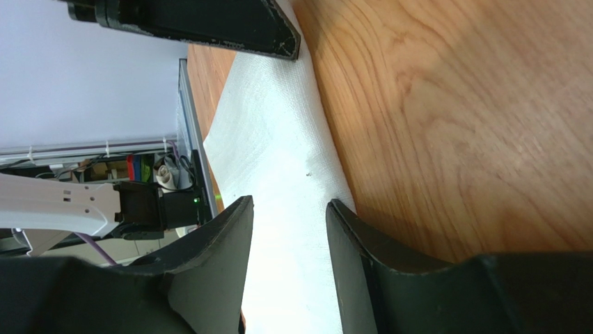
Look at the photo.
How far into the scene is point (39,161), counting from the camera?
Depth: 720 mm.
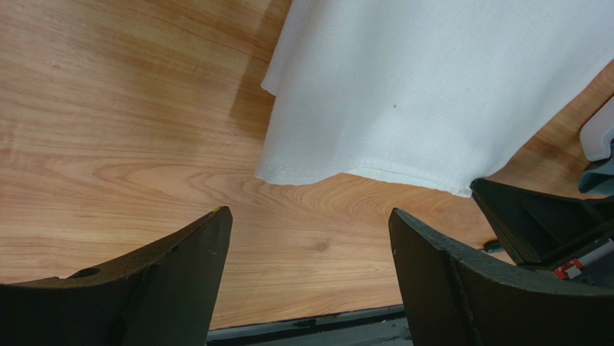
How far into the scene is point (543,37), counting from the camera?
Depth: 206 mm.
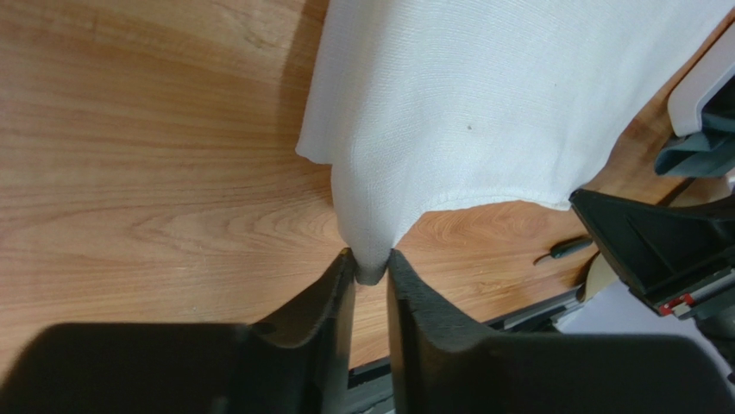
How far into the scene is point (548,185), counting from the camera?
Depth: 257 mm.
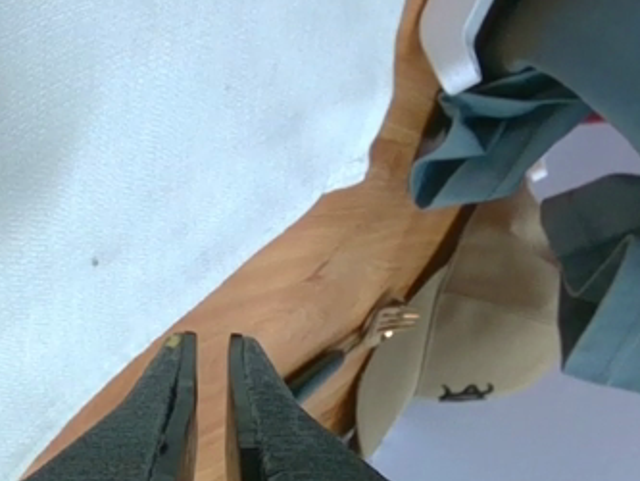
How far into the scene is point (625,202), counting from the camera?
Depth: 430 mm.
